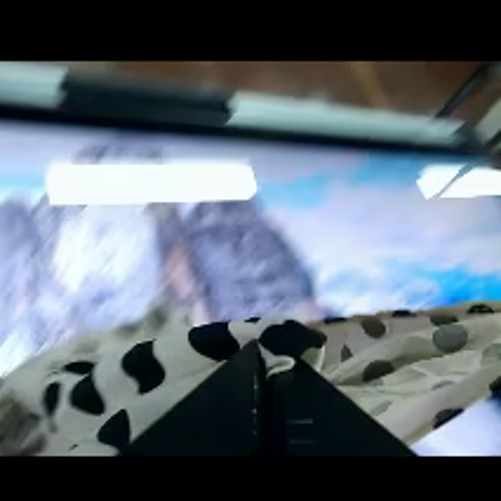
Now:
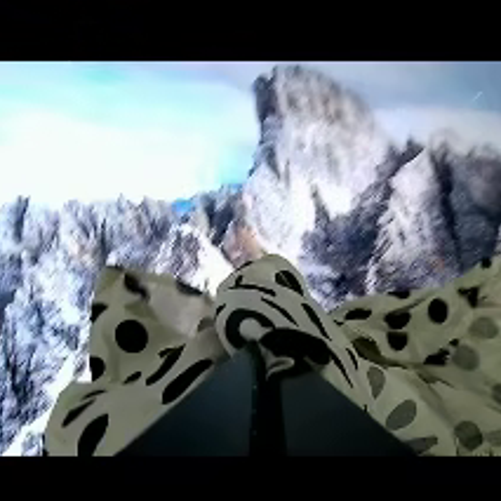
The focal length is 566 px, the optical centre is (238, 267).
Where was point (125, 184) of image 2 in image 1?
out of view
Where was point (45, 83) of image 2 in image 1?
out of view
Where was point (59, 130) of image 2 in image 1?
out of view
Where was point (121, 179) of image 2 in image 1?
out of view
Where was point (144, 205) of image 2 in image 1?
out of view
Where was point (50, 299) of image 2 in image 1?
out of view
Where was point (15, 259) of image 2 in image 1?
out of view
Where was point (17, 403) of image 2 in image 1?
out of view
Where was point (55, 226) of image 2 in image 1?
out of view
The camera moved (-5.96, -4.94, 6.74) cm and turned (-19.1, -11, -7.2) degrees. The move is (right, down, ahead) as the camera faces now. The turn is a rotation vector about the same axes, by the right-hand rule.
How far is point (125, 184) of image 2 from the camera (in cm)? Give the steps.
In image 1: out of view, so can't triangulate
Depth ≈ 57.7 cm
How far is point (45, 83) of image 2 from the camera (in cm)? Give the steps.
In image 1: out of view, so can't triangulate
Depth ≈ 58.5 cm
